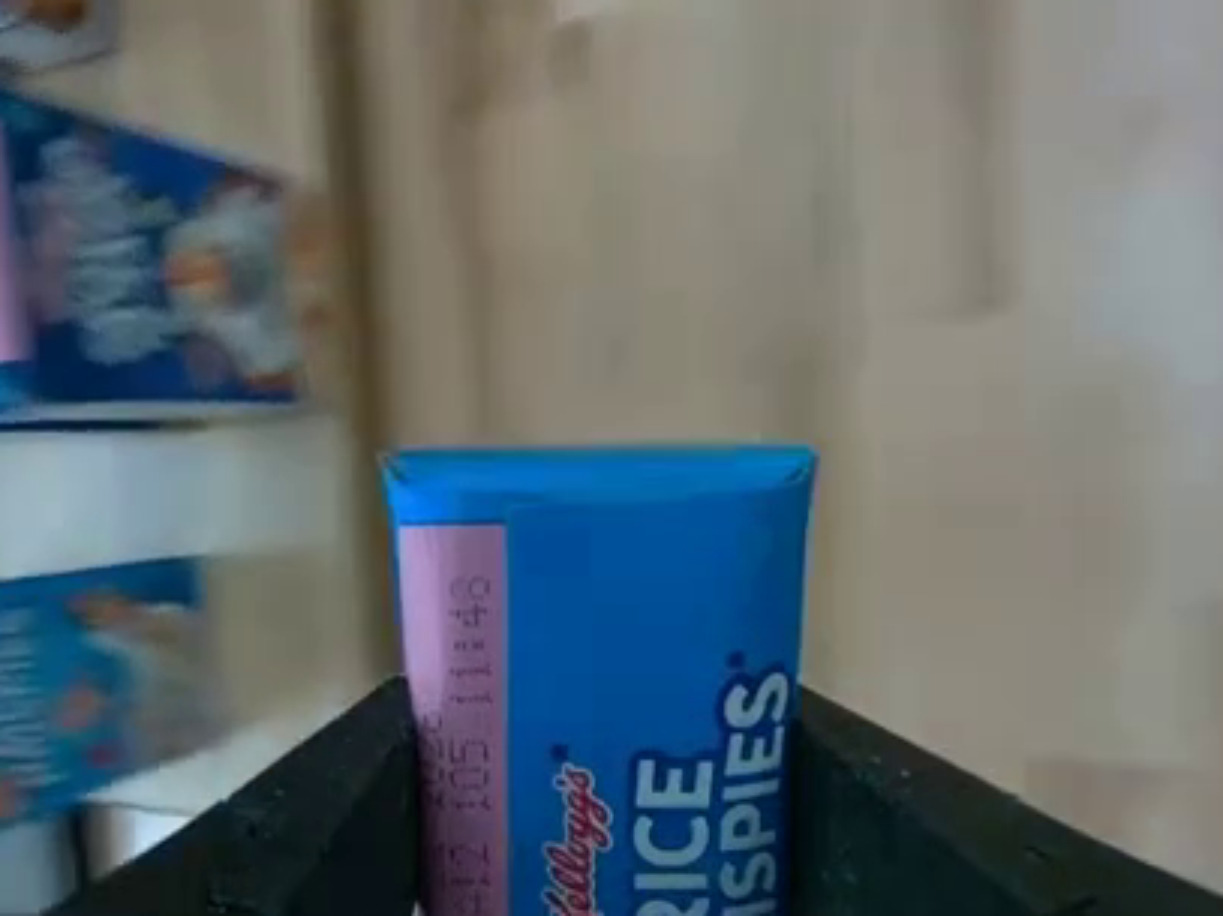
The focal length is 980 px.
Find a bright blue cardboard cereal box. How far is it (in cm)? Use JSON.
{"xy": [599, 566], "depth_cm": 8.5}
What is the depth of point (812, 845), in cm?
8.9
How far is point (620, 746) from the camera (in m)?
0.087
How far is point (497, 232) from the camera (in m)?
0.343
